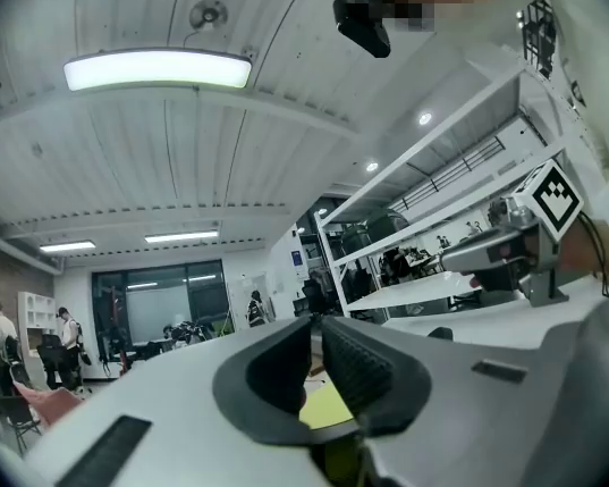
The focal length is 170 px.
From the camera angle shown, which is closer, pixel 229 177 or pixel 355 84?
pixel 355 84

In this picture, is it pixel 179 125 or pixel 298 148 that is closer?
pixel 179 125

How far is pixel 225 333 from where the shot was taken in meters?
3.837

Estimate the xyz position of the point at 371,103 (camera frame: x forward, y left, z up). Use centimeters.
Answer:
(150.9, -75.1, 158.2)

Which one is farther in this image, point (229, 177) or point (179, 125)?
point (229, 177)

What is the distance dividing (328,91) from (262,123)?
2.423 feet

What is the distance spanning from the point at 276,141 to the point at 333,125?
2.295ft

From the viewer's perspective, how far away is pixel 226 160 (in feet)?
6.070

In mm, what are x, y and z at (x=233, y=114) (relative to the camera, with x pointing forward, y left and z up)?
(1307, 690, 1214)

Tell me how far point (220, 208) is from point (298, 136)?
5.881 feet

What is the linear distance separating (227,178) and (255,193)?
597 millimetres

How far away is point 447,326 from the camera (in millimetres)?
1057

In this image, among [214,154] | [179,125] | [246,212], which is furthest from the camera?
[246,212]

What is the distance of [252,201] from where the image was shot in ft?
9.509

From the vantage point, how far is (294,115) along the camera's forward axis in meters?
1.310

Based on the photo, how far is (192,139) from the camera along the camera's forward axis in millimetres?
1399

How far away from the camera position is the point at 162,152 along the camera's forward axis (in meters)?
1.392

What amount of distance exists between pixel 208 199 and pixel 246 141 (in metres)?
1.230

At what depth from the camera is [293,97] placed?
4.259ft

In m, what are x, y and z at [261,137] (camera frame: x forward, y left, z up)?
(1.691, 0.492, 1.176)

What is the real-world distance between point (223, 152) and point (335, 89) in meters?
1.382

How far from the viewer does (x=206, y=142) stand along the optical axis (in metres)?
1.507

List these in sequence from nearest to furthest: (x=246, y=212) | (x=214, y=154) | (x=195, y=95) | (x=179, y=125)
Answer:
(x=195, y=95) → (x=179, y=125) → (x=214, y=154) → (x=246, y=212)
